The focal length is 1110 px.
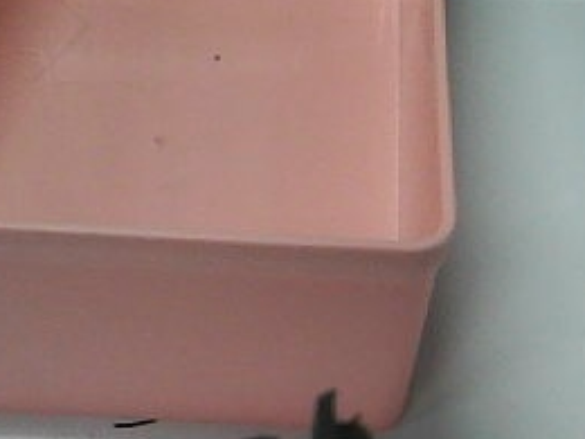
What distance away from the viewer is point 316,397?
0.377 meters

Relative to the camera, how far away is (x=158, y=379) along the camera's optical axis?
375 mm

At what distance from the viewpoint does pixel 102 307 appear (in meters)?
0.347

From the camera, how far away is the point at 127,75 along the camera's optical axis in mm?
545

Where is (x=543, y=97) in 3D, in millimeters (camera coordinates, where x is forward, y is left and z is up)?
(538, -122, 59)

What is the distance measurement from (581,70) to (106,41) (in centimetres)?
24.0

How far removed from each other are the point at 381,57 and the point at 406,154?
11.2 centimetres

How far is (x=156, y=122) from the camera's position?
51.8cm

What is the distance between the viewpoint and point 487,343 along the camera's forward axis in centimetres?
42.4

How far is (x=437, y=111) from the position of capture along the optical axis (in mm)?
360

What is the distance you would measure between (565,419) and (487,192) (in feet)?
0.402

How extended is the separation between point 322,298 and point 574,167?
0.682ft

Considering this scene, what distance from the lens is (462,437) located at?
0.393 m

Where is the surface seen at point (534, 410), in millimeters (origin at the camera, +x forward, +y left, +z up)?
(402, -87, -69)

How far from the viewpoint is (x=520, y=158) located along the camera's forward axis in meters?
0.505

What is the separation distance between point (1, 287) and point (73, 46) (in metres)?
0.246

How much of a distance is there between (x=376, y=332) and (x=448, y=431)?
0.068m

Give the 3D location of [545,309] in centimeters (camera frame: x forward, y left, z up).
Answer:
(43.8, -10.0, -3.6)
